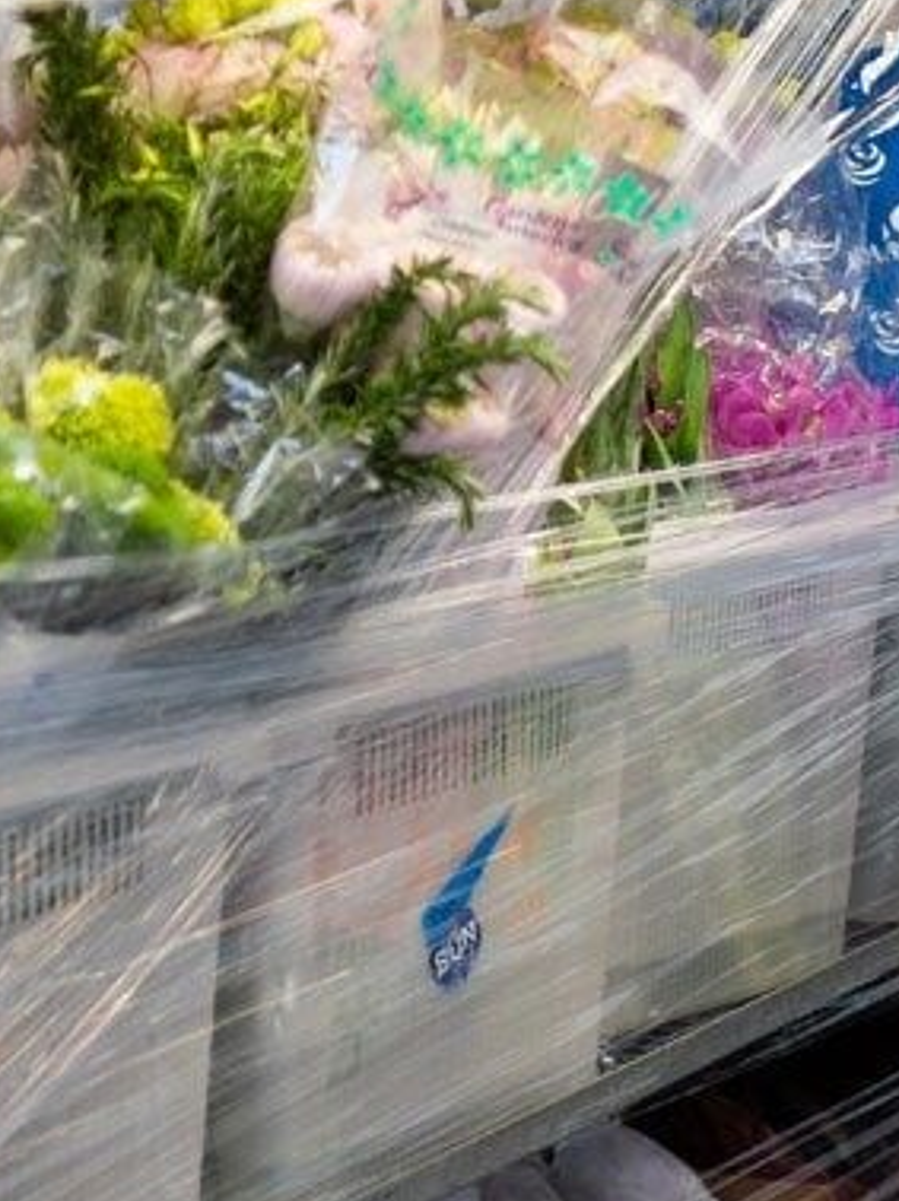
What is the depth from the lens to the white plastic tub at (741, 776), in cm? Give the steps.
Edges: (764, 510), (718, 1012)
Real size across the line of sight ≈ 35.2 cm
Apparent size = sqrt((764 - 718)^2 + (1012 - 510)^2) = 504 px
Focal length ≈ 3430 px
Depth = focal length * real size / apparent size = 3430 * 35.2 / 504 = 239.6 cm
